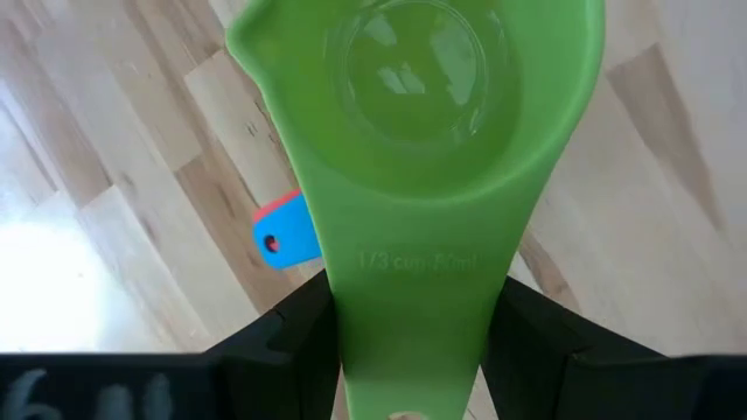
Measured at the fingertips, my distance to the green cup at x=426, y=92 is 5.2 cm.
